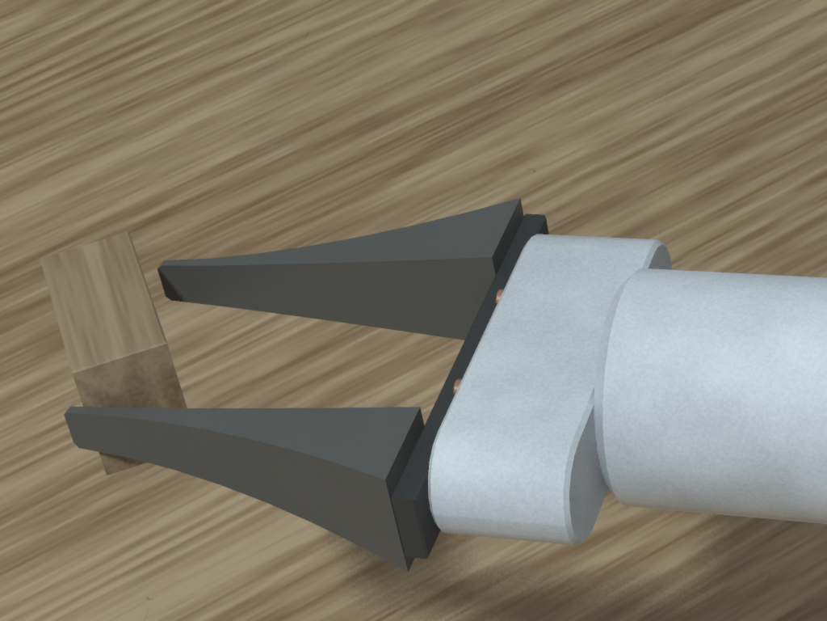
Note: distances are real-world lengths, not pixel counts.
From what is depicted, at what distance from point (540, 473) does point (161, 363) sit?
10.8cm

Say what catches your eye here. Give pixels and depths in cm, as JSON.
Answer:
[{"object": "block", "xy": [111, 331], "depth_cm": 59.3}]

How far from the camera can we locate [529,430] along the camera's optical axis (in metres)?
0.539

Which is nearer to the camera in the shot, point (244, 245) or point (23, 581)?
point (23, 581)

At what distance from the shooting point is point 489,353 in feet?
1.850

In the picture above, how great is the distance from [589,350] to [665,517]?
28.9 cm

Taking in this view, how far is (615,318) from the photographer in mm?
545

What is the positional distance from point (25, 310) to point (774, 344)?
0.426 m

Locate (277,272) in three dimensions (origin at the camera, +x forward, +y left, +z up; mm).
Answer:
(619, 35, 10)

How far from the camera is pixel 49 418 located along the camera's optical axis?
863mm

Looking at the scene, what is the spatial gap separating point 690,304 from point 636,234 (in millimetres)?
375

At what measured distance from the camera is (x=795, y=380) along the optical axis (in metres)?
0.525

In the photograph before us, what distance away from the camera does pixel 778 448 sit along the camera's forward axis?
1.732ft

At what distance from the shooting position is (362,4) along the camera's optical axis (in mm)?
990

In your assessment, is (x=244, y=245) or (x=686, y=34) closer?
(x=244, y=245)

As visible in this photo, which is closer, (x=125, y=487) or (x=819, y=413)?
(x=819, y=413)

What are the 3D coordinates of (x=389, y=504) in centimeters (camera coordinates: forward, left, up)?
(53.9, 0.5, -4.3)

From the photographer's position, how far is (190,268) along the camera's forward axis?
24.74 inches
